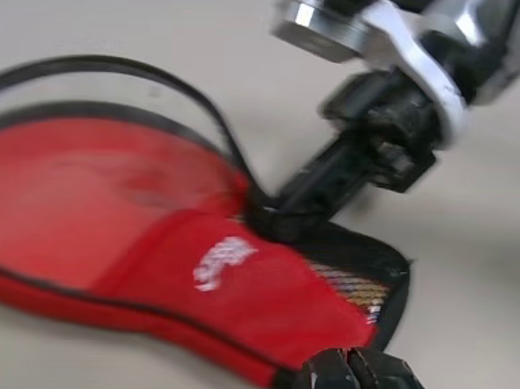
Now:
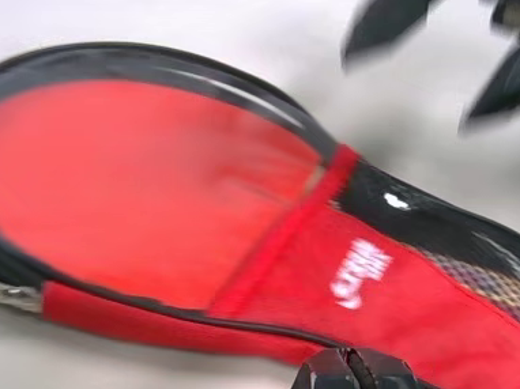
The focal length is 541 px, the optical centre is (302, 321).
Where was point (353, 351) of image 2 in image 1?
on the gripper
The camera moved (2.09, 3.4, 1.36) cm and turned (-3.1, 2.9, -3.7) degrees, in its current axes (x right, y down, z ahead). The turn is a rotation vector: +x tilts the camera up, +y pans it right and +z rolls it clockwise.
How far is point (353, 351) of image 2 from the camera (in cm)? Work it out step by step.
Same point in image 1: it moves with the camera, so can't triangulate
Estimated depth ≈ 8.9 cm
